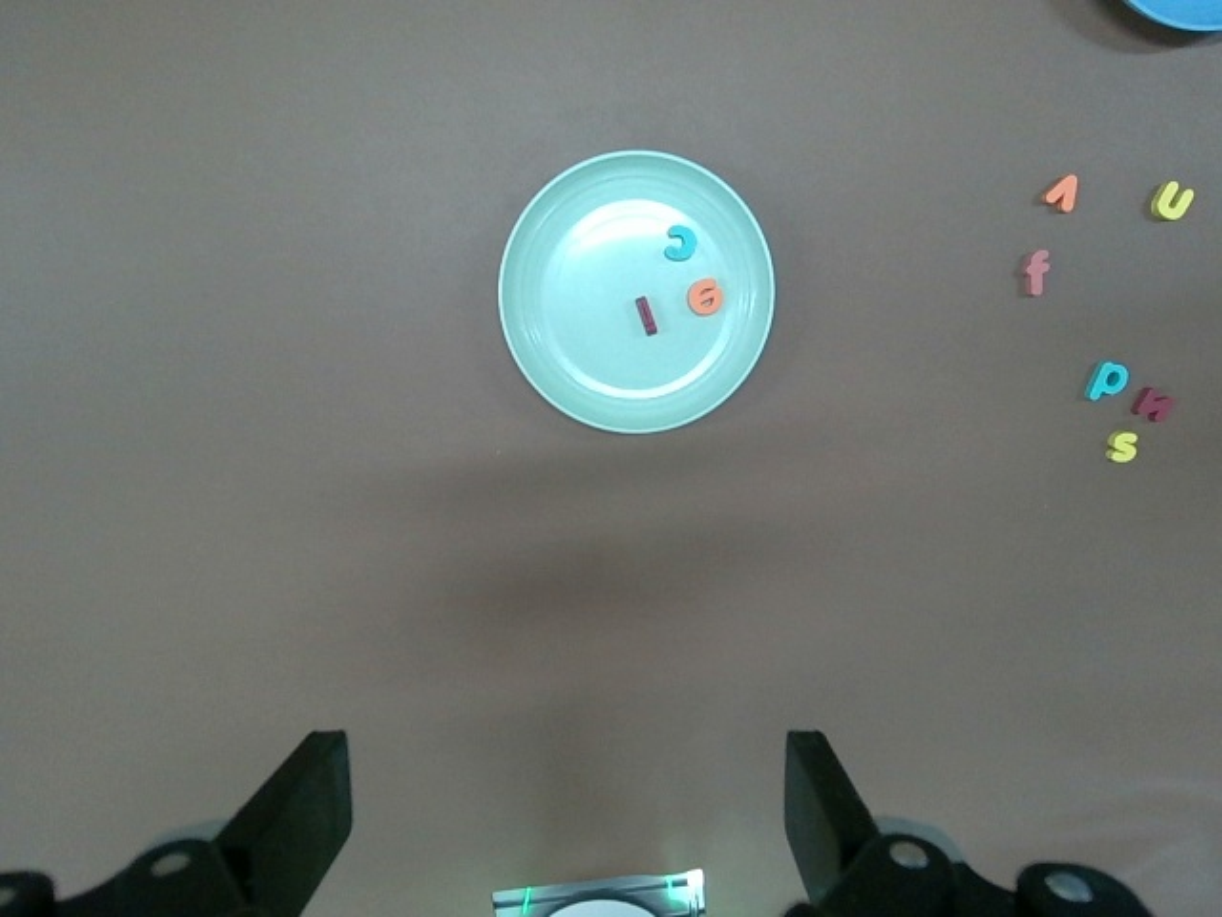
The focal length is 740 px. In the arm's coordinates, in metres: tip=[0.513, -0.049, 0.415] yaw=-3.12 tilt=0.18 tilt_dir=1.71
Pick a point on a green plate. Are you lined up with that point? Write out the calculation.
Green plate: at (573, 342)
Where the gripper would land: (590, 405)
Error right in the image ≈ -0.011 m
Error up in the image ≈ 0.046 m
Image right, in the arm's axes = (cos(yaw), sin(yaw)) = (cos(-3.12), sin(-3.12)) = (-1.000, -0.022)
Image up, in the arm's axes = (-sin(yaw), cos(yaw)) = (0.022, -1.000)
Move = error right · image right + error up · image up = -0.011 · (-1.000, -0.022) + 0.046 · (0.022, -1.000) = (0.012, -0.046) m
Target = tip + move = (0.513, -0.049) + (0.012, -0.046) = (0.525, -0.095) m
Length of the move = √(0.012² + (-0.046)²) = 0.048 m
Lined up (within 0.02 m)? 0.048 ≥ 0.02, so no
